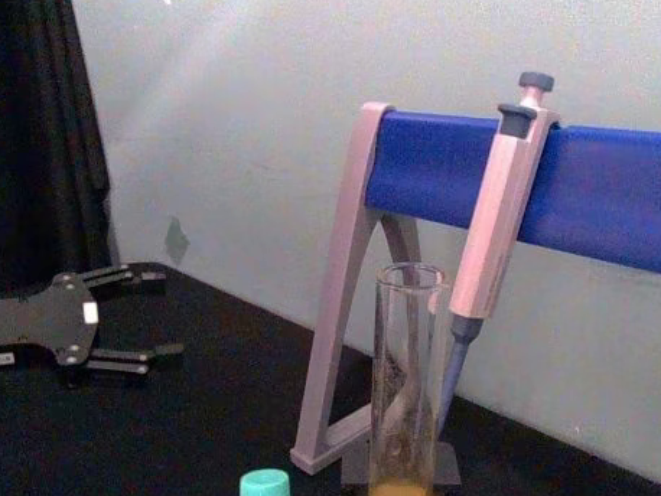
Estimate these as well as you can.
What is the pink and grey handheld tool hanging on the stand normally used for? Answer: It is used to measure and transfer small volumes of liquid.
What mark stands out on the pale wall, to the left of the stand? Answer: A darker greenish-grey patch
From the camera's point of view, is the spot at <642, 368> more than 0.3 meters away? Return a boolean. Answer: true
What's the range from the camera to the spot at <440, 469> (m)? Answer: 0.139 meters
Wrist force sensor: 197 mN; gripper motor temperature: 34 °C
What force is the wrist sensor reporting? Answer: 197 mN
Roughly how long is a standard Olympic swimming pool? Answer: 50 metres
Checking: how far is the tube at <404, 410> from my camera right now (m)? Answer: 0.122 meters
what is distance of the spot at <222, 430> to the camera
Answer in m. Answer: 0.486 meters
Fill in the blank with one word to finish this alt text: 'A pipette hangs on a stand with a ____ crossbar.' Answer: Blue
